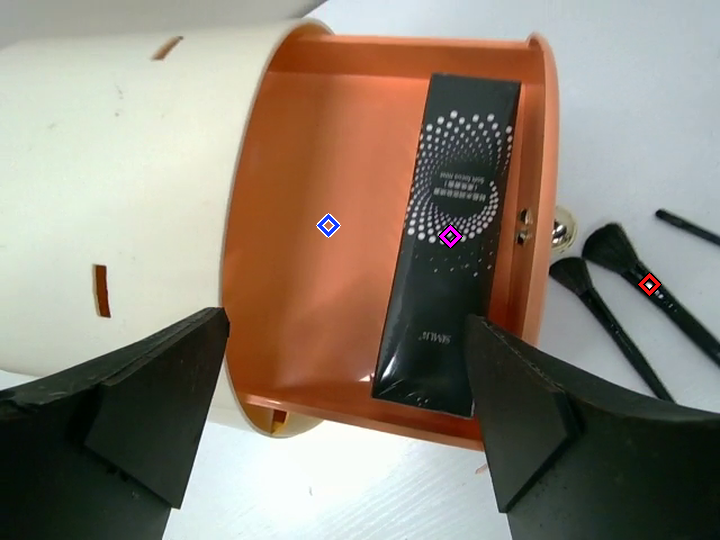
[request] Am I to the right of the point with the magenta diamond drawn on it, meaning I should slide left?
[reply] no
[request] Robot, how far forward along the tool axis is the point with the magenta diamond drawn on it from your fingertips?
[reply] 3.9 cm
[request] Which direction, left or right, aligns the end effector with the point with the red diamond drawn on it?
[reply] right
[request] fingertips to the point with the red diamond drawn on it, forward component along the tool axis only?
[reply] 13.9 cm
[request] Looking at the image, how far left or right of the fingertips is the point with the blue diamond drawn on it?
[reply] left by 1.1 cm
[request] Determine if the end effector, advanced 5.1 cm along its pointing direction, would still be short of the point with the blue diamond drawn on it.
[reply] yes
